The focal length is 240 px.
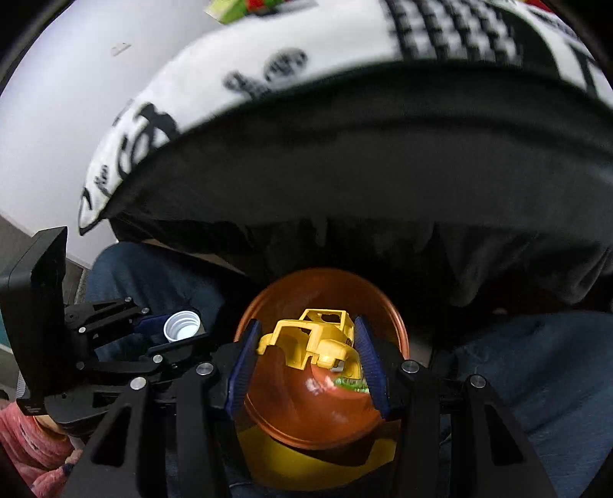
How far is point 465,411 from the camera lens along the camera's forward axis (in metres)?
0.06

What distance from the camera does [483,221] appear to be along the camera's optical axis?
5.97 inches

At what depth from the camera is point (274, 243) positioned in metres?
0.28

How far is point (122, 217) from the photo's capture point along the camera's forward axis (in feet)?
1.09

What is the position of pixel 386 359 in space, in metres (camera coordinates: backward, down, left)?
(-0.082, 0.036, -0.030)

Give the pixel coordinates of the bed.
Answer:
(268, 58)

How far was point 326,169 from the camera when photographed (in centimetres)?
16.0

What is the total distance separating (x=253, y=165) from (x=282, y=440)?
0.31 meters

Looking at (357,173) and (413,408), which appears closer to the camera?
(413,408)

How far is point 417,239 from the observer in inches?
8.59

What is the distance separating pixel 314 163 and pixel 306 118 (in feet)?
0.15

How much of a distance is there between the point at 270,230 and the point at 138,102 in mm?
229

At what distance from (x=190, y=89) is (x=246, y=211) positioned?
145mm

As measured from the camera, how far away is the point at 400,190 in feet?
0.52

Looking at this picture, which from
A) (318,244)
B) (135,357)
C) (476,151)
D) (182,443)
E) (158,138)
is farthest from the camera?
(318,244)

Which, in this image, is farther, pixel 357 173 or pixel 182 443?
pixel 357 173

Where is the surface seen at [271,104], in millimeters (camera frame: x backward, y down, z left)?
(-106, -89, 21)

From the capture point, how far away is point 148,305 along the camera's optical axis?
244 millimetres
